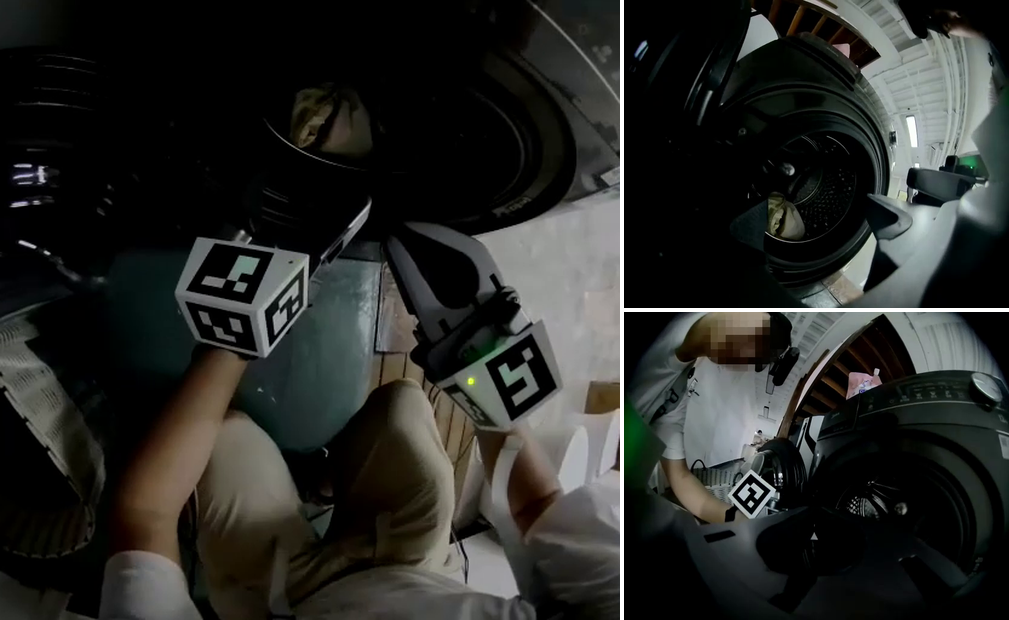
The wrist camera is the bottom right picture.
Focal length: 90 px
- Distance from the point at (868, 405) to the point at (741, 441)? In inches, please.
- 163.8 in
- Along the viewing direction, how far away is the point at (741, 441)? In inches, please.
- 116.5 in
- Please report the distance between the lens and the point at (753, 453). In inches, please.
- 146.2 in
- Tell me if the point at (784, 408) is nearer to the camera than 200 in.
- yes
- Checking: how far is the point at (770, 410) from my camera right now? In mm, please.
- 3757 mm
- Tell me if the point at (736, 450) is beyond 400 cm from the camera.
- no
